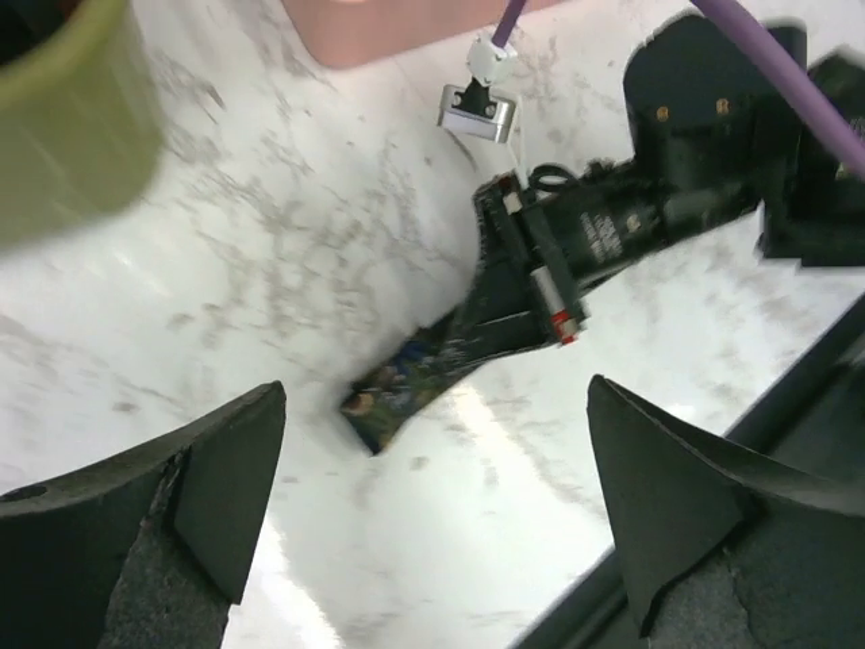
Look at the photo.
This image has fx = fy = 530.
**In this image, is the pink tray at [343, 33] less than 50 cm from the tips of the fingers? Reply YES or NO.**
YES

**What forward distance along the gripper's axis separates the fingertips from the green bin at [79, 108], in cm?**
12.9

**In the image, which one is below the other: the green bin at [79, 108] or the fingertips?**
the fingertips

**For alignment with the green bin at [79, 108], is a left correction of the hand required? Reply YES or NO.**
YES

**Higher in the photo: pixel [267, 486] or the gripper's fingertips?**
the gripper's fingertips

